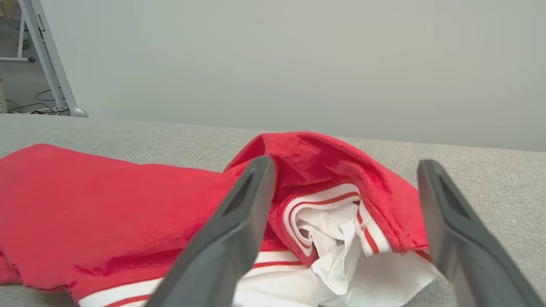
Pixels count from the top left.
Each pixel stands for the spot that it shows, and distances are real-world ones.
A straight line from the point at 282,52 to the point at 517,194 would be 44.9 centimeters long.
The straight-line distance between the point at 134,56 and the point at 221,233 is 77.5 centimeters.
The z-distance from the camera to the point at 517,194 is 32.4 centimeters.
